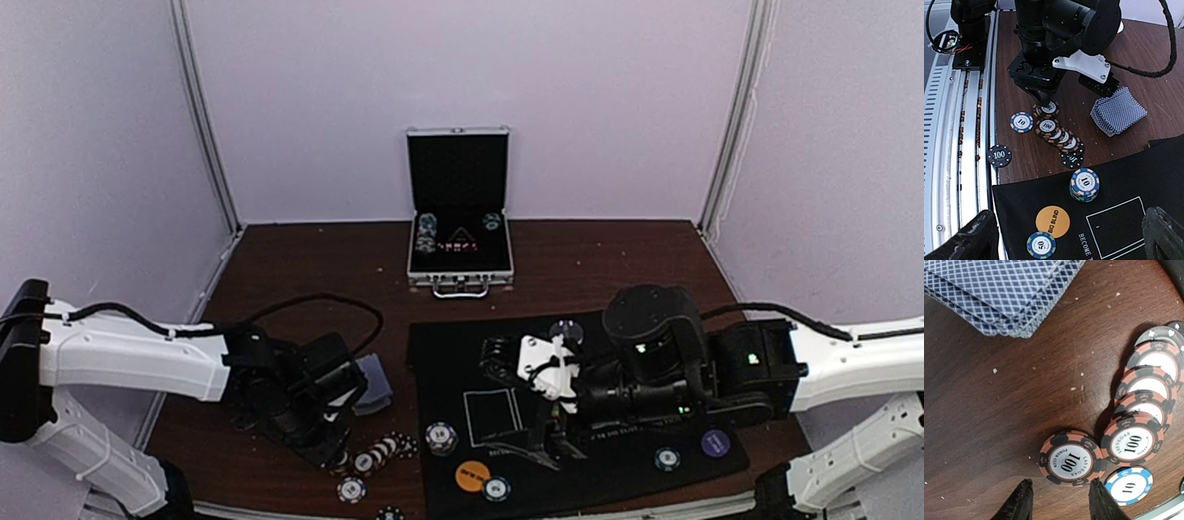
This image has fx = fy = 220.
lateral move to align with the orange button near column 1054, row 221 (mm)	left: 21
